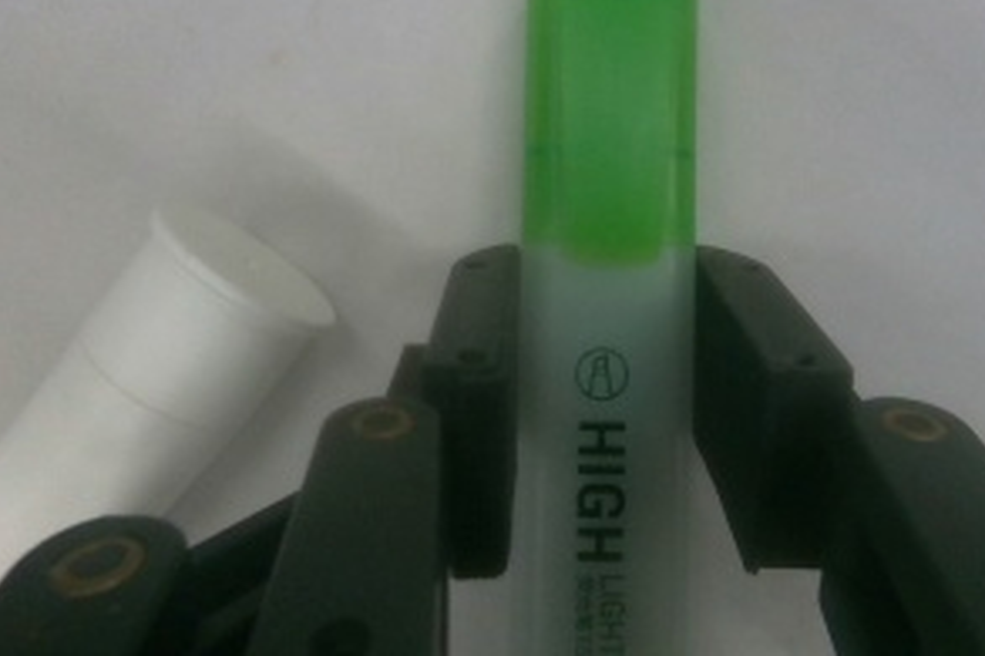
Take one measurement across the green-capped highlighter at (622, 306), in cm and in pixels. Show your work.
Physical size ≈ 1.8 cm
Edges: (524, 304), (689, 308)
Size in the image = √((689 - 524)² + (308 - 304)²) = 165 px
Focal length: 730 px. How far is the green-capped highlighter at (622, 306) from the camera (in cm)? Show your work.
Depth = focal length × physical size / size in the image = 730 × 1.8 / 165 = 8.0 cm
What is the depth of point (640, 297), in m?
0.080
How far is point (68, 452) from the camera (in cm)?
8.9
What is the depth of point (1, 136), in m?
0.111
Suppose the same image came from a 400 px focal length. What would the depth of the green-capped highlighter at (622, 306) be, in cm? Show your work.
Depth = focal length × physical size / size in the image = 400 × 1.8 / 165 = 4.4 cm
